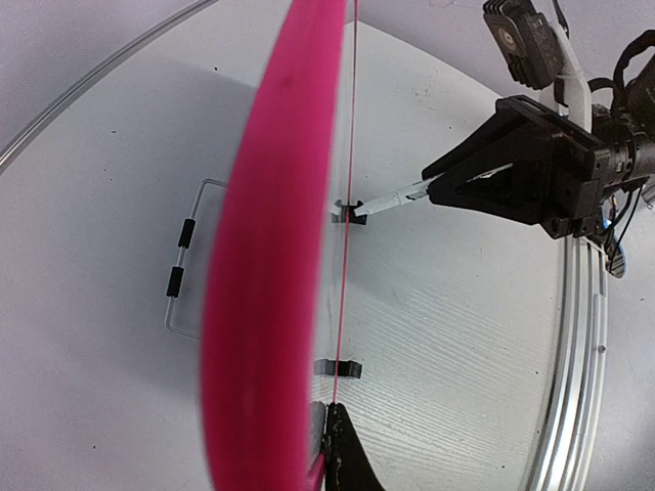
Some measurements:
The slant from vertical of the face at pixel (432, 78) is 90 degrees.
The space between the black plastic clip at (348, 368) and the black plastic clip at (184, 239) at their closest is 0.16 m.
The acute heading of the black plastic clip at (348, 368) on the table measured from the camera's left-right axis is 5 degrees.
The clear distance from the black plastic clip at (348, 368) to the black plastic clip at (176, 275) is 0.13 m.
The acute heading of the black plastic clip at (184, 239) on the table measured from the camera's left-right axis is 83 degrees.
